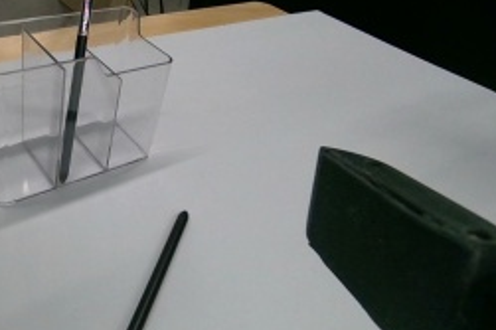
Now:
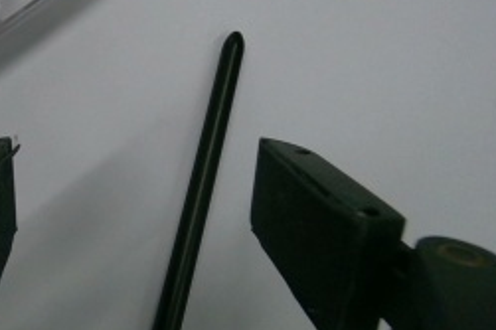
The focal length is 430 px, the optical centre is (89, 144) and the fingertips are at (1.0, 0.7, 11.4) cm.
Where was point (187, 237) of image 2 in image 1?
[149, 293]
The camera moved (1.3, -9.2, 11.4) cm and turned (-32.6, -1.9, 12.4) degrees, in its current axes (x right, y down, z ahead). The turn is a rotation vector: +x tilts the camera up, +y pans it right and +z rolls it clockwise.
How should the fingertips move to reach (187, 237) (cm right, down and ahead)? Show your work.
In image 1: (149, 293)
Lens distortion: small
Without the rotation = (149, 293) rotated by (32.6, 1.9, -12.4) degrees = (166, 25)
Disparity in y = 25 - 237 = -212 px
Pixels from centre = 25 - 144 = -119 px
Depth = (focal length * move down - pixels from centre * move ahead) / disparity = (430 * (-9.2) - (-119) * 11.4) / (-212) = (-3956 - (-1356.6)) / (-212) = -2599.4 / (-212) = 12.3 cm
Right of the camera = (x - centre x) * depth / focal length = (187 - 89) * 12.3 / 430 = 2.8 cm
Down from the camera = (y - centre y) * depth / focal length = (237 - 144) * 12.3 / 430 = 2.7 cm
From the fingertips = (right, down, depth) - fingertips = (2.8, 2.7, 12.3) - (1.0, 0.7, 11.4) = (1.8, 2.0, 0.9) cm
Between the fingers? no
